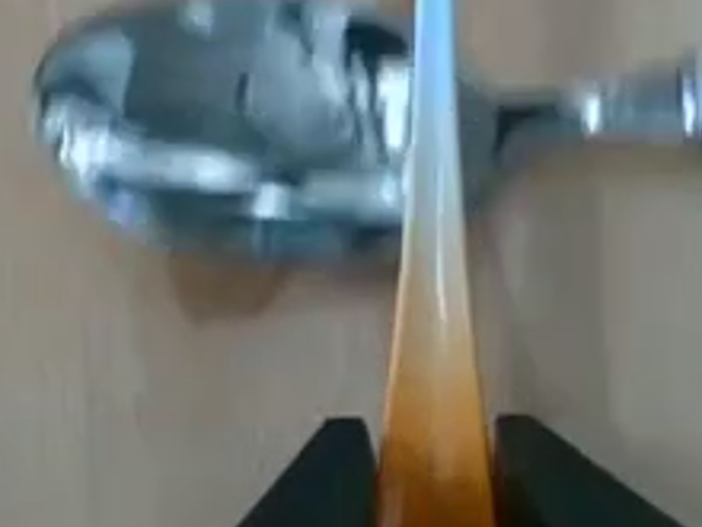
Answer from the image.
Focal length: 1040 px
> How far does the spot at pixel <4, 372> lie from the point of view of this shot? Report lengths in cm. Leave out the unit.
10.1
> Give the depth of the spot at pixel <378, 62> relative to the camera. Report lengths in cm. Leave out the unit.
10.7
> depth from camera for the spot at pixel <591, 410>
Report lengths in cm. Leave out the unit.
10.0
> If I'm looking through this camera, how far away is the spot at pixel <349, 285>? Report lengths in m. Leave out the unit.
0.105
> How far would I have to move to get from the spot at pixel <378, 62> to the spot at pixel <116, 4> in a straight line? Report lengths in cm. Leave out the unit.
3.1
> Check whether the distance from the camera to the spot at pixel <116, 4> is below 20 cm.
Yes
